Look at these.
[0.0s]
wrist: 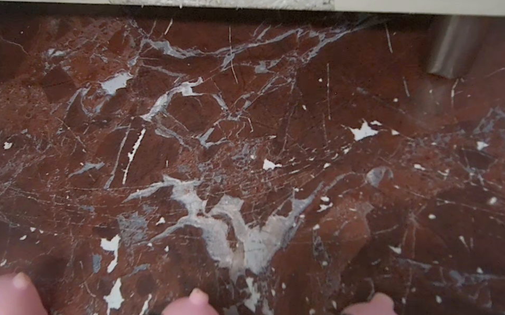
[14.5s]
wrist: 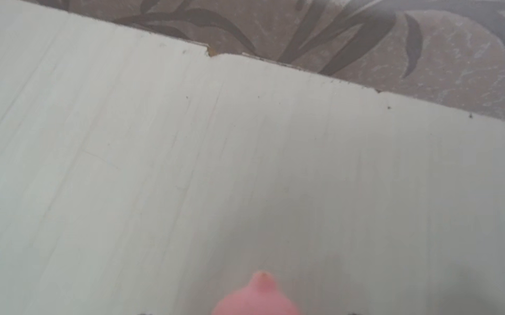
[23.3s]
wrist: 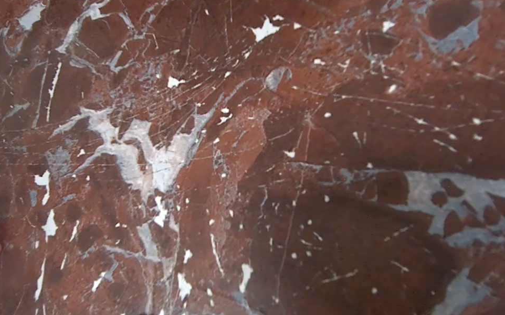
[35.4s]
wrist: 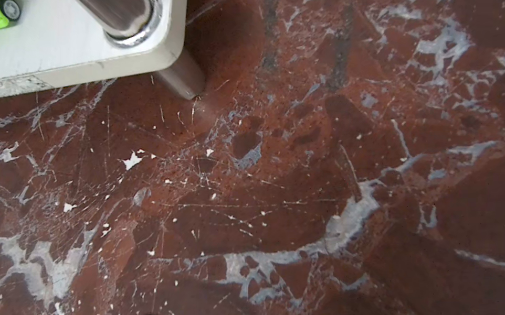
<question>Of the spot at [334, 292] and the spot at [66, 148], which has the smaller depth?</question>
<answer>the spot at [334, 292]</answer>
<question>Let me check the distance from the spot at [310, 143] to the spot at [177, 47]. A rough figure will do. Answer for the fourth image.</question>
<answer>about 0.08 m</answer>
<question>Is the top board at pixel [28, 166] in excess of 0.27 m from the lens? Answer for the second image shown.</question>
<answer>no</answer>
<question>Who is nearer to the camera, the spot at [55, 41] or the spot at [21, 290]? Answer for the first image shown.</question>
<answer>the spot at [21, 290]</answer>
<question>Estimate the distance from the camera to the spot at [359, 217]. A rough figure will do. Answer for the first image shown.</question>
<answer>about 0.16 m</answer>
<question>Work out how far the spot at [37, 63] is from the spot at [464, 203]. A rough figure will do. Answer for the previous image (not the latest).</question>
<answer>about 0.23 m</answer>
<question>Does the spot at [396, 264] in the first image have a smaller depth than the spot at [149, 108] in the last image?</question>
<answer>yes</answer>
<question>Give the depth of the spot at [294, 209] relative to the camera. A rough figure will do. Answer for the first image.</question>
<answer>about 0.17 m</answer>
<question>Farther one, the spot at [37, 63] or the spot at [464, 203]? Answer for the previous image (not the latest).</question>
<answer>the spot at [37, 63]</answer>
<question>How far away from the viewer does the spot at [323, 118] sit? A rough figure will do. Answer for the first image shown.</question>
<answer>about 0.19 m</answer>
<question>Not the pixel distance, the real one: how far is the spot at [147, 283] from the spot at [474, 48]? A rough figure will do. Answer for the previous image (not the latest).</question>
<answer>about 0.16 m</answer>
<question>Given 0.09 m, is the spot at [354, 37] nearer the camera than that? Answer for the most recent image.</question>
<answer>no</answer>
